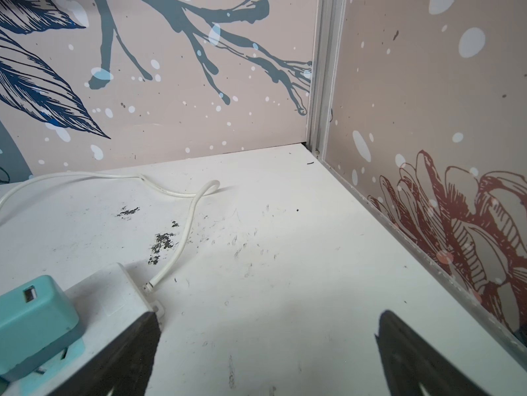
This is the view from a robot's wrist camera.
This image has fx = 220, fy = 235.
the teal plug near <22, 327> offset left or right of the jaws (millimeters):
147 to the left
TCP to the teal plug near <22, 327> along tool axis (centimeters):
2.6
